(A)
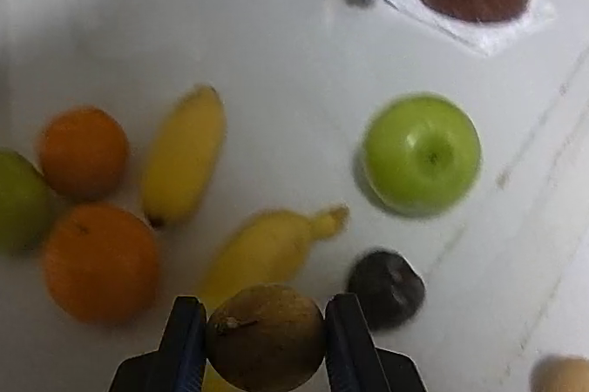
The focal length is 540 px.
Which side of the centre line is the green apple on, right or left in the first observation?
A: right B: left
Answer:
A
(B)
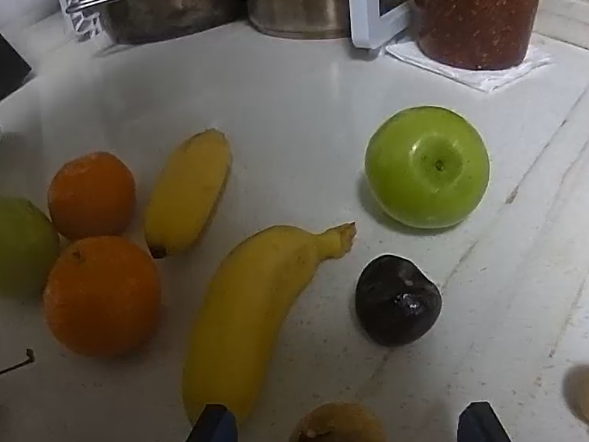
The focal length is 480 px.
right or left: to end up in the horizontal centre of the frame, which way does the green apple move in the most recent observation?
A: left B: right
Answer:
A
